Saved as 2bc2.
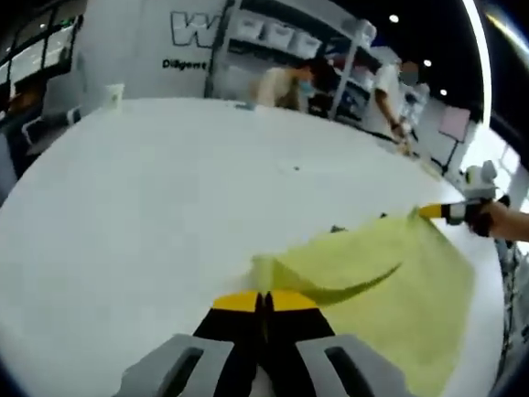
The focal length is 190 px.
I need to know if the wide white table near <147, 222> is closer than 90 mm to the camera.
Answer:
no
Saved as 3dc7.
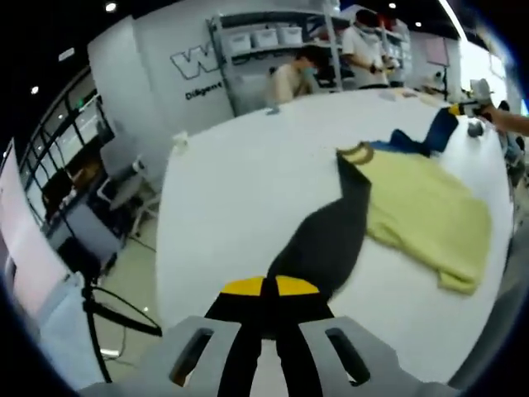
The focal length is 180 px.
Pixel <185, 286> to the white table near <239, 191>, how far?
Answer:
approximately 110 mm
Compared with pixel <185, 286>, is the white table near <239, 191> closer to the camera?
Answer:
no
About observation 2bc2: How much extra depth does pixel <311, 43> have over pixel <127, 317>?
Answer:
approximately 1517 mm
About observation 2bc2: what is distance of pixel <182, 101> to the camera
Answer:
approximately 602 mm
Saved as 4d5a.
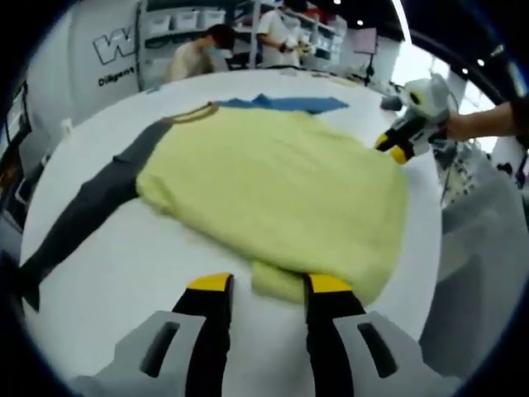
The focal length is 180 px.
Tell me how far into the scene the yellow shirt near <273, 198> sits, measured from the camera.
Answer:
approximately 178 mm
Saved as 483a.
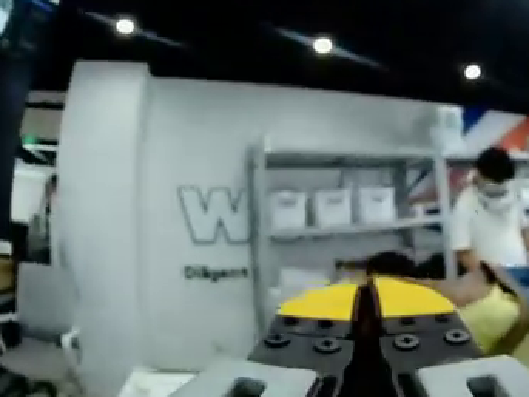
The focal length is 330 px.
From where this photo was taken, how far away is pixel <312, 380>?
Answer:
approximately 60 mm
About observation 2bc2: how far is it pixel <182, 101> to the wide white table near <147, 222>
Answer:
approximately 617 mm
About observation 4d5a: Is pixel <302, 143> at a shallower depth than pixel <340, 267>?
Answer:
no
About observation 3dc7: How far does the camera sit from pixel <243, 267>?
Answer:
approximately 134 mm
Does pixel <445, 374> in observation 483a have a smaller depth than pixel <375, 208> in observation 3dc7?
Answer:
yes
